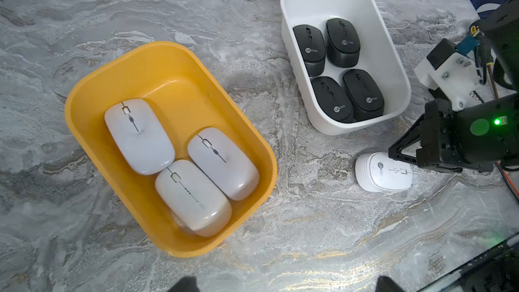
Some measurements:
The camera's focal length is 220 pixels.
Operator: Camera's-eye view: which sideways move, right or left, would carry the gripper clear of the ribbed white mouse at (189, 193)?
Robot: Right.
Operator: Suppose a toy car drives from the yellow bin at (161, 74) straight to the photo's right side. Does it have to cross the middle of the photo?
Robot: Yes.
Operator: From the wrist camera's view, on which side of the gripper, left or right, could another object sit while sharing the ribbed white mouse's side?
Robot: Left.
